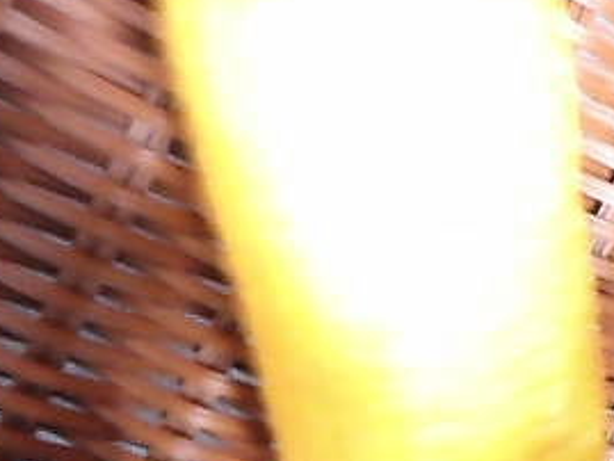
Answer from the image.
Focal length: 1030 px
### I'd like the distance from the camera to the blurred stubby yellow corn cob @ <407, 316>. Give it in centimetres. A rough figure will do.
roughly 13 centimetres

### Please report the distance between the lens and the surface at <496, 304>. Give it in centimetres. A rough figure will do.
roughly 13 centimetres

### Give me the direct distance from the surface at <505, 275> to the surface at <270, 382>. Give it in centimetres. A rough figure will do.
roughly 4 centimetres

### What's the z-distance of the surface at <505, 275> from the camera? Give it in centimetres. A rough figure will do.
roughly 13 centimetres

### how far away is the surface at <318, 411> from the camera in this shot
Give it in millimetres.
roughly 140 millimetres

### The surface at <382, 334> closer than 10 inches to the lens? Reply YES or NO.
YES

